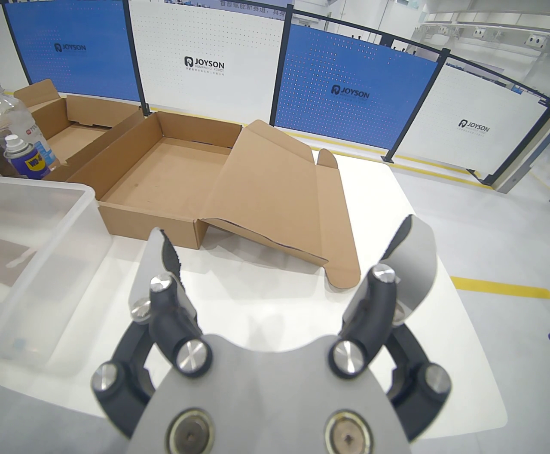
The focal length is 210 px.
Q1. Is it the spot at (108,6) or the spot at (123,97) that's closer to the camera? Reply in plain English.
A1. the spot at (108,6)

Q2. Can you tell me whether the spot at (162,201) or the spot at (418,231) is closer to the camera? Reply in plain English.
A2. That's the spot at (418,231).

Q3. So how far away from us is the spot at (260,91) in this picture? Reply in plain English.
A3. Depth: 2150 millimetres.

